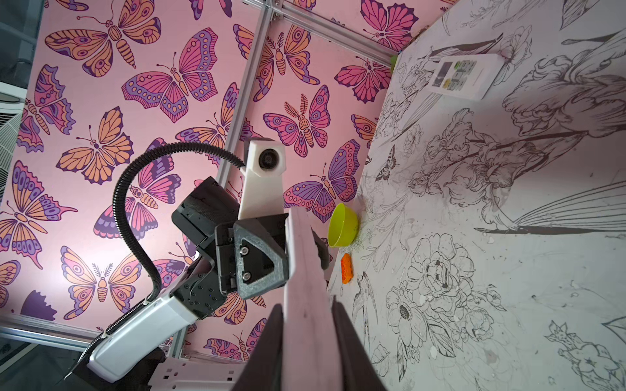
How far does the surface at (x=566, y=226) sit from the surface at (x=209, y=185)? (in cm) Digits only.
35.2
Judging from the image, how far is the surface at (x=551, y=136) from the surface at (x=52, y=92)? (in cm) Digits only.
101.3
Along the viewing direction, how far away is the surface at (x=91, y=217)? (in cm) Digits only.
63.1
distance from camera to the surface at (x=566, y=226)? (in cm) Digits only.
18.3
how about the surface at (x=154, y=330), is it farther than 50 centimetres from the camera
Nope.
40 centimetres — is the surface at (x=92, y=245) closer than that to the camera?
Nope.
